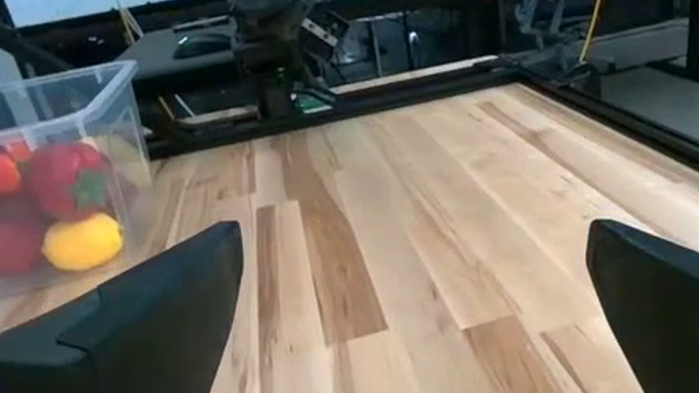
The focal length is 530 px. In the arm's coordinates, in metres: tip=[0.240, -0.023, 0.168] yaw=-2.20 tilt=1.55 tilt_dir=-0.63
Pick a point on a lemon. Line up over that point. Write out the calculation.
Lemon: at (83, 243)
Where the gripper would land: below the image
Offset right in the image: about -0.294 m
Offset up in the image: about 0.305 m
Image right, in the arm's axes = (cos(yaw), sin(yaw)) = (cos(-2.20), sin(-2.20)) = (-0.589, -0.808)
Image up, in the arm's axes = (-sin(yaw), cos(yaw)) = (0.808, -0.589)
Move = offset right * image right + offset up * image up = -0.294 * (-0.589, -0.808) + 0.305 * (0.808, -0.589) = (0.420, 0.058) m
Target = tip + move = (0.240, -0.023) + (0.420, 0.058) = (0.660, 0.035) m
Distance to move = sqrt(0.420^2 + 0.058^2) = 0.424 m
Lined up before the move (within 0.02 m)? 0.424 >= 0.02, so no
